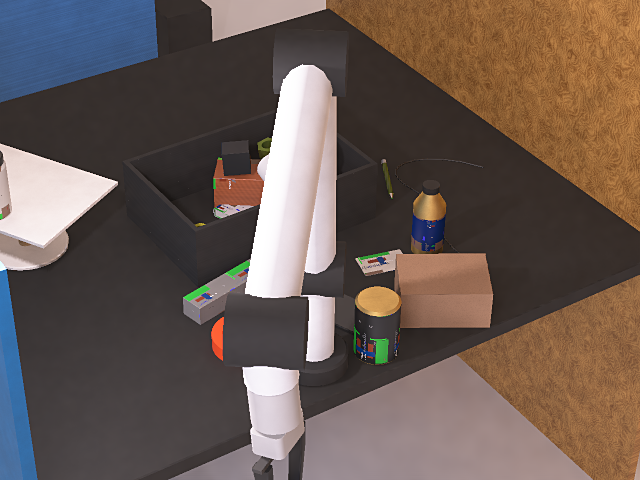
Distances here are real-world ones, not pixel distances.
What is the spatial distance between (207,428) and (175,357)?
0.580 ft

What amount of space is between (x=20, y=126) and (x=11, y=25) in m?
0.65

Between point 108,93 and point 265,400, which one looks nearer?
point 265,400

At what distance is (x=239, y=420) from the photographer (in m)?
2.22

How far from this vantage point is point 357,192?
8.526ft

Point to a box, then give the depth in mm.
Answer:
(443,290), 2373 mm

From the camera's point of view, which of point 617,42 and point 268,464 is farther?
point 617,42

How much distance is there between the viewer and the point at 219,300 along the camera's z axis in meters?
2.41

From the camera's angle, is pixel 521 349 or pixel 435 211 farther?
pixel 521 349

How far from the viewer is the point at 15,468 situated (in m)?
1.99

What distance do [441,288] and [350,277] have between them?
20.3cm

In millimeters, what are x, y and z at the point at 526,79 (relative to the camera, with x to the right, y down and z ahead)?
(400, -311, 2784)

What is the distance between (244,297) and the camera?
1.67 m

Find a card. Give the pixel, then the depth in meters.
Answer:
(378, 262), 2.550 meters

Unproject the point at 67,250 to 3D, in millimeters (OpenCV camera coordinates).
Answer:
(-452, 19, 2570)

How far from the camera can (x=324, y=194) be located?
6.672 feet

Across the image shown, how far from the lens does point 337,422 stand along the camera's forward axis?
315.8cm

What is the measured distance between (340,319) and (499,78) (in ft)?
2.35

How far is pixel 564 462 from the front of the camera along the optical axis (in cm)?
306.6
